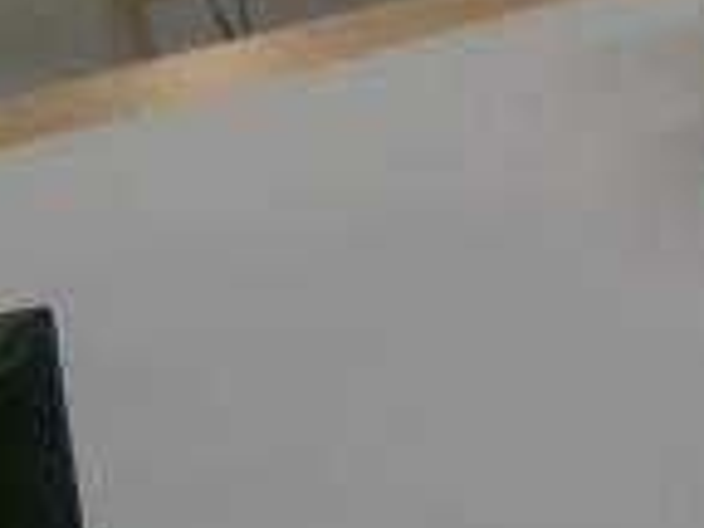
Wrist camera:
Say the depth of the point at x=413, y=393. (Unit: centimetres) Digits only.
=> 27.3
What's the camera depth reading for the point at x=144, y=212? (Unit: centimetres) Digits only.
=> 36.9
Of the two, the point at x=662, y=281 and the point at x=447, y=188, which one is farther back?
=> point at x=447, y=188
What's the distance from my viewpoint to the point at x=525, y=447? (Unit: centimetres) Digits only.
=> 25.1
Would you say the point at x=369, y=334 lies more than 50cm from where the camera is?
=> Nope
